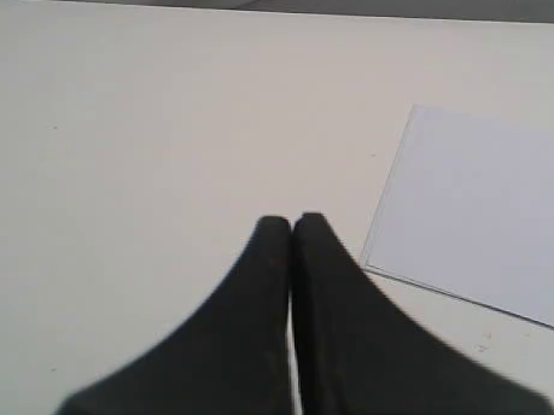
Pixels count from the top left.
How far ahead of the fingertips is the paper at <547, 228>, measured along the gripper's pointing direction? 26.5 cm.
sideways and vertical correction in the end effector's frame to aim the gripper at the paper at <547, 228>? 18.1 cm right / 14.4 cm down.
